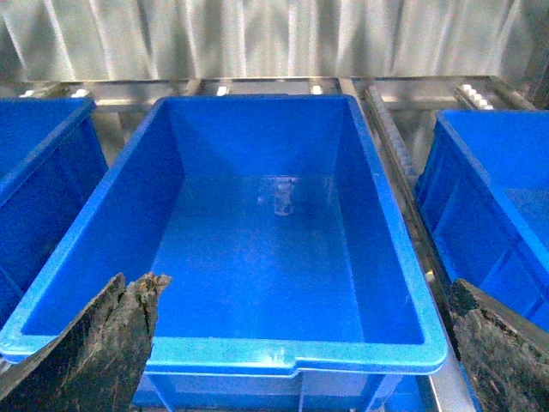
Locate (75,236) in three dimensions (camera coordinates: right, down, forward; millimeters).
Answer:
(-206, 27, 349)

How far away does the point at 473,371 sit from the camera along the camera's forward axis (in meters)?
0.089

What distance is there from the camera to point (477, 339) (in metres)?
0.084

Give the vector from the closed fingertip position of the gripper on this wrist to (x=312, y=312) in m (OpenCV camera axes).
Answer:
(0.044, 0.117, 0.366)

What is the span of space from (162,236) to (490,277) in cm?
49.0

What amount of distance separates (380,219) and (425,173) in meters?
0.250

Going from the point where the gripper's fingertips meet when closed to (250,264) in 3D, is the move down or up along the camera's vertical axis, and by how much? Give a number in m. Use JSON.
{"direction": "down", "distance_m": 0.064}

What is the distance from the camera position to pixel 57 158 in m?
0.530

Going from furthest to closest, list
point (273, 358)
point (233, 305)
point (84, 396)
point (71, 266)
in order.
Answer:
1. point (233, 305)
2. point (71, 266)
3. point (273, 358)
4. point (84, 396)

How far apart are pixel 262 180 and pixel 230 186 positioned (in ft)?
0.226

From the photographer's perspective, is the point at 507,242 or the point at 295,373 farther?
the point at 507,242

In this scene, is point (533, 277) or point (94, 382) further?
point (533, 277)

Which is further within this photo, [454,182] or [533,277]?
[454,182]

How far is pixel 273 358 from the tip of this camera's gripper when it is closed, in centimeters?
16.3

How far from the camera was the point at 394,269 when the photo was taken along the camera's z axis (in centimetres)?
34.1

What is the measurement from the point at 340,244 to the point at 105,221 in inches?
14.04

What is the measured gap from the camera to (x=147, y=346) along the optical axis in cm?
9.3

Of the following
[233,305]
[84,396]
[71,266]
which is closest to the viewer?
[84,396]

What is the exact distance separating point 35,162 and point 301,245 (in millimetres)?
404

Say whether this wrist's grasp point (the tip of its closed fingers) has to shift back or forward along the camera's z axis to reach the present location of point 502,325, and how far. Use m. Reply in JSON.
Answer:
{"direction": "back", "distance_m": 0.024}

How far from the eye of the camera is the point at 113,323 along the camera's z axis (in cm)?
7.9

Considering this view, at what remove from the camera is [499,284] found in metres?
0.393

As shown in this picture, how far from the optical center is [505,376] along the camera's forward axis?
3.03 inches

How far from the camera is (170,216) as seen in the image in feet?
2.076

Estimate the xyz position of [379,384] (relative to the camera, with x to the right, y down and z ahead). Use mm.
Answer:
(88, 147, 285)

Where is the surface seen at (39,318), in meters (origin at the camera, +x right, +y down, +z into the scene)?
(-0.197, 0.091, 0.284)
